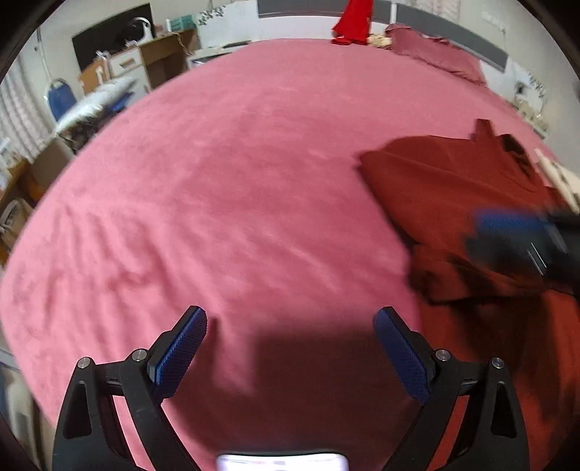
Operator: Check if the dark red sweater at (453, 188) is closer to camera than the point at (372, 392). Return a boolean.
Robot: false
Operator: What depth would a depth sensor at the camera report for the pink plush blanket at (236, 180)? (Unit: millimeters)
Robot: about 184 mm
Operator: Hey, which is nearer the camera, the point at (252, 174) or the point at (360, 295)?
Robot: the point at (360, 295)
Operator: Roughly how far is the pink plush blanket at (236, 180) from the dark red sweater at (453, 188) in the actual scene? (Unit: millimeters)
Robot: about 195 mm
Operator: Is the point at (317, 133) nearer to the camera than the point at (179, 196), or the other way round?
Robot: the point at (179, 196)
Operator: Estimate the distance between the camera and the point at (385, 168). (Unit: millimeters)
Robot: about 174 mm
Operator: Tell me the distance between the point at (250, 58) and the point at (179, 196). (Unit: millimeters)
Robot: about 714 mm
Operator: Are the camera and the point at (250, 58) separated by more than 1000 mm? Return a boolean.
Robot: false
